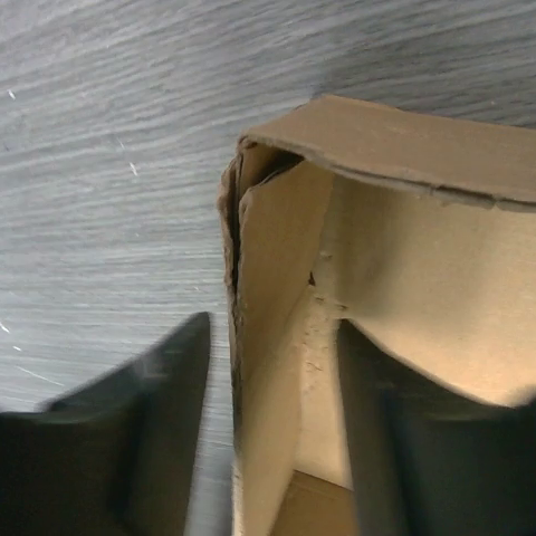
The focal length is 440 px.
Is the robot's tool lined up with the box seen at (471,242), allowing 1 inch of error?

nope

